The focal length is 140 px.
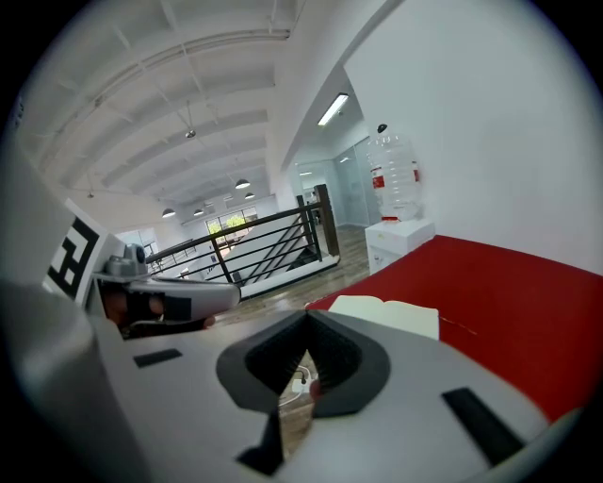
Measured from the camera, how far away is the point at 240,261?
7.425 ft

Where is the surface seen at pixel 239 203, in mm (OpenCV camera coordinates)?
(-2688, -1495, 5466)

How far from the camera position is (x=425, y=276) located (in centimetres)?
39.0

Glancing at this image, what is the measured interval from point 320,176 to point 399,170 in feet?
14.859

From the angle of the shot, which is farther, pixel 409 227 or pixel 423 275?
pixel 409 227

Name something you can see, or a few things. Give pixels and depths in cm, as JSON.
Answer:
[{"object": "notebook", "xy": [386, 314], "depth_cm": 31.0}]

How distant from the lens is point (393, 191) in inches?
24.36

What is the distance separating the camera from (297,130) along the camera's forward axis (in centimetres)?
188.1

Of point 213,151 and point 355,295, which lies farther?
point 213,151

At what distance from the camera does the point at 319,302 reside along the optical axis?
443mm

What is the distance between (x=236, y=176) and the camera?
5159 millimetres

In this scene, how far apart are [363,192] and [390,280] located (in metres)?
4.048

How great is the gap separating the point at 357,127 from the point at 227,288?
14.865 feet

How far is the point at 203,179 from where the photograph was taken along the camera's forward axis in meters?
4.868

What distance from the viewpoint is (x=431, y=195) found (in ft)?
1.941

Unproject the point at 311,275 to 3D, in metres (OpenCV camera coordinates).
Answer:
(0.098, 0.560, 2.147)

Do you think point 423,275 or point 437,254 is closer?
point 423,275

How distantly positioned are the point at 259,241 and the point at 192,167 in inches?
176.13
